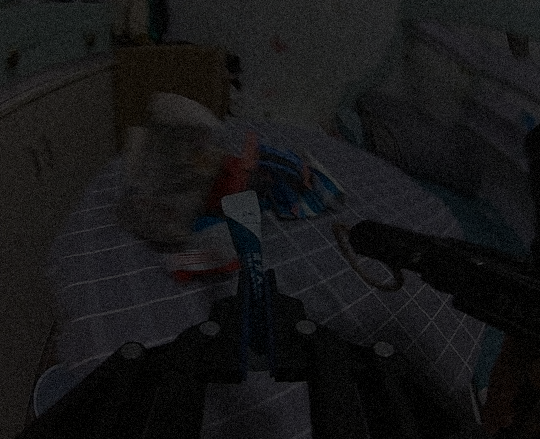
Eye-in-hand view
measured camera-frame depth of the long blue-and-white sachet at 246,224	14 centimetres
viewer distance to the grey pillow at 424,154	113 centimetres
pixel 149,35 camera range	87 centimetres
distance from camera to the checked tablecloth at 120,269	19 centimetres
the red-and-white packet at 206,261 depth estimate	19 centimetres
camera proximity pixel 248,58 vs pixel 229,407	pixel 229,407
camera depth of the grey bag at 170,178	21 centimetres
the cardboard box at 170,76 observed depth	83 centimetres
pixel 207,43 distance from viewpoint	129 centimetres
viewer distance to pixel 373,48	134 centimetres
